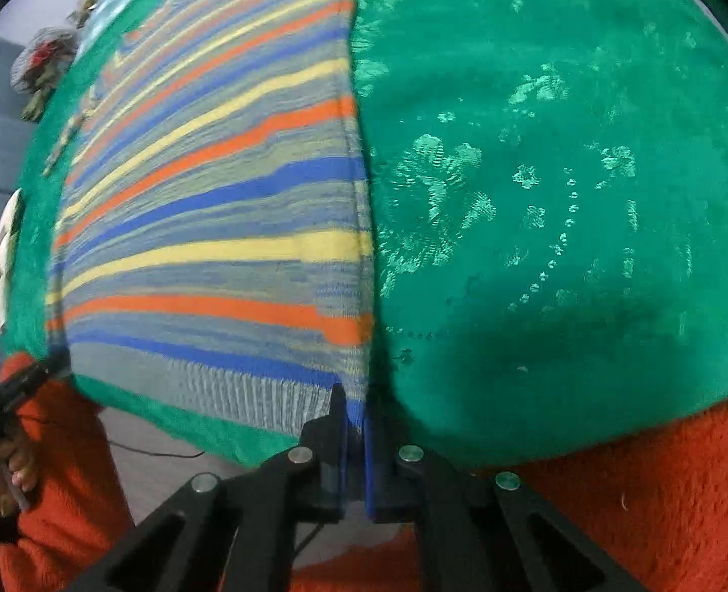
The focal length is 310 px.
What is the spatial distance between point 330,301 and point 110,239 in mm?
178

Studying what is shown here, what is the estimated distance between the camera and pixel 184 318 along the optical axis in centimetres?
13.9

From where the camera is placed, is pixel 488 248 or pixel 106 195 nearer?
pixel 488 248

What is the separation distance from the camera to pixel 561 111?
0.294ft

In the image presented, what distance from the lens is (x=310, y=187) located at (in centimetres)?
11.8

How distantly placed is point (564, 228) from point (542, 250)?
0.012 m

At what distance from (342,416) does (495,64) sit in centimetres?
15.1

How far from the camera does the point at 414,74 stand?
104 millimetres

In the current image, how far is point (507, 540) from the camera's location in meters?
0.049

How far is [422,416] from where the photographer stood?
108 millimetres

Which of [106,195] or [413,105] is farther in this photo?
[106,195]

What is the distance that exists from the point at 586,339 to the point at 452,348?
0.052 m

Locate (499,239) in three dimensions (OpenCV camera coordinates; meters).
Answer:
(0.048, -0.020, 0.102)

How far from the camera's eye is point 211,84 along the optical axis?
14.0 centimetres

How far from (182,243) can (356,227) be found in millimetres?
96

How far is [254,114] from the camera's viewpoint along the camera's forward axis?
0.424 feet

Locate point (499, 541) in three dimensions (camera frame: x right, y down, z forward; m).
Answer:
(0.033, 0.058, 0.052)

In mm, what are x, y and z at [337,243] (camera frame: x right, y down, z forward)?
(-10, -19, 115)

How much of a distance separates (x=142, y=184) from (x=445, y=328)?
0.649ft

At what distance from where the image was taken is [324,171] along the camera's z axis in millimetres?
116
